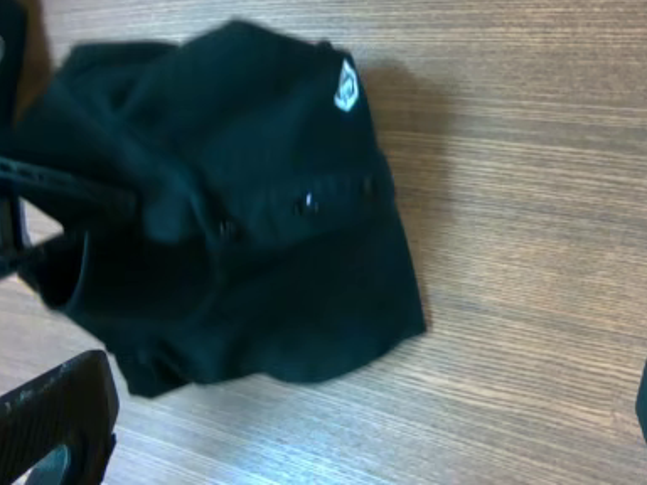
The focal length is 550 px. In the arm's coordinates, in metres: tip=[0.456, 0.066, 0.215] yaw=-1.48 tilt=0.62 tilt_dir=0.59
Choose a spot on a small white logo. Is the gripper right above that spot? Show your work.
Small white logo: at (347, 95)
Going straight down, the gripper lands at: (519, 284)
Error right in the image ≈ -0.071 m
Error up in the image ≈ 0.094 m
Image right, in the arm's axes = (cos(yaw), sin(yaw)) = (cos(-1.48), sin(-1.48)) = (0.091, -0.996)
Image up, in the arm's axes = (-sin(yaw), cos(yaw)) = (0.996, 0.091)
Move = error right * image right + error up * image up = -0.071 * (0.091, -0.996) + 0.094 * (0.996, 0.091) = (0.087, 0.079) m
Target = tip + move = (0.456, 0.066) + (0.087, 0.079) = (0.543, 0.145) m
Length of the move = sqrt(0.087^2 + 0.079^2) = 0.118 m
Lined up (within 0.02 m)? 0.118 >= 0.02, so no
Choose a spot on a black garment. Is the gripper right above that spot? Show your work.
Black garment: at (253, 282)
Going straight down, the gripper lands at: (519, 284)
Error right in the image ≈ -0.123 m
Error up in the image ≈ 0.003 m
Image right, in the arm's axes = (cos(yaw), sin(yaw)) = (cos(-1.48), sin(-1.48)) = (0.091, -0.996)
Image up, in the arm's axes = (-sin(yaw), cos(yaw)) = (0.996, 0.091)
Move = error right * image right + error up * image up = -0.123 * (0.091, -0.996) + 0.003 * (0.996, 0.091) = (-0.008, 0.123) m
Target = tip + move = (0.456, 0.066) + (-0.008, 0.123) = (0.448, 0.189) m
Length of the move = sqrt((-0.008)^2 + 0.123^2) = 0.123 m
Lined up (within 0.02 m)? 0.123 >= 0.02, so no
